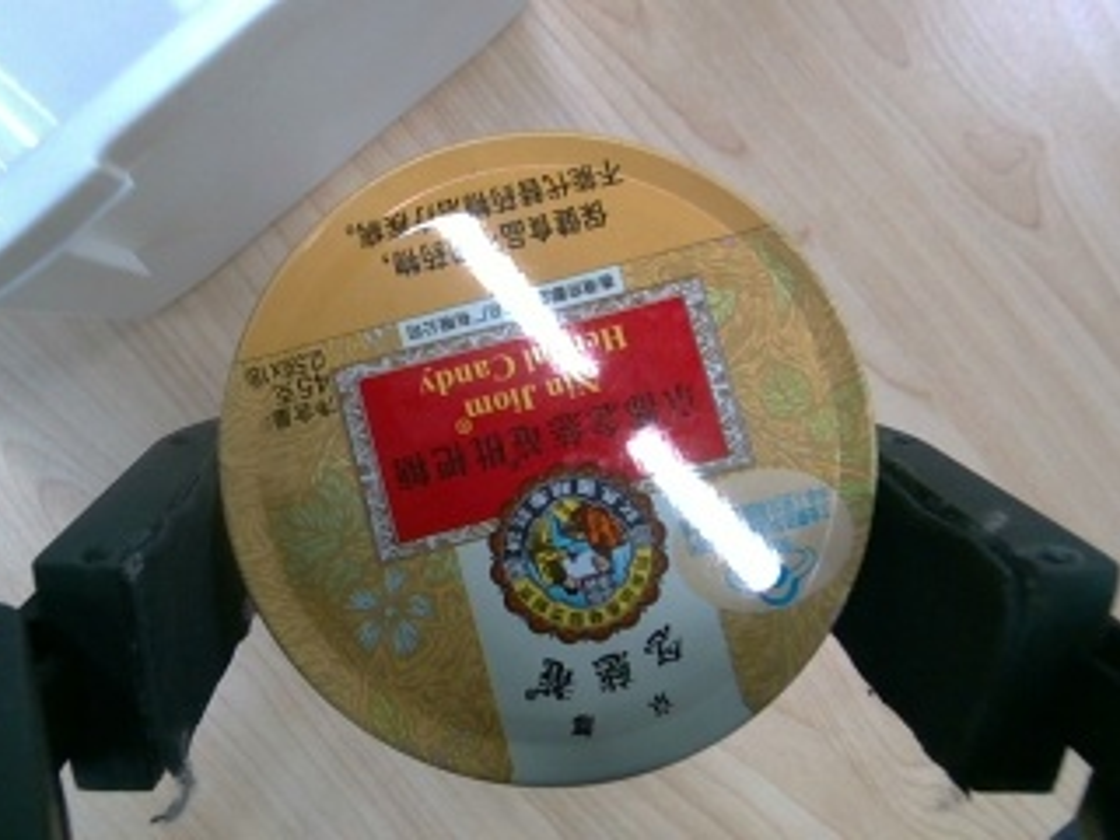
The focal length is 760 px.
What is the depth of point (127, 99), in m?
0.09
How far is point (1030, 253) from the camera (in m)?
0.24
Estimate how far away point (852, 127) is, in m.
0.23
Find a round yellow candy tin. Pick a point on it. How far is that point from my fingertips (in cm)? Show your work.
Where the fingertips would meet: at (527, 463), depth ≈ 11.2 cm
Round yellow candy tin: at (547, 439), depth ≈ 7.3 cm
Forward = object depth − fingertip depth = 7.3 − 11.2 = -3.9 cm
Right of the fingertips ≈ -0.1 cm
Down from the fingertips ≈ -0.5 cm
Straight-line distance = √(forward² + right² + down²) = √((-3.9)² + (-0.1)² + (-0.5)²) = 3.9 cm
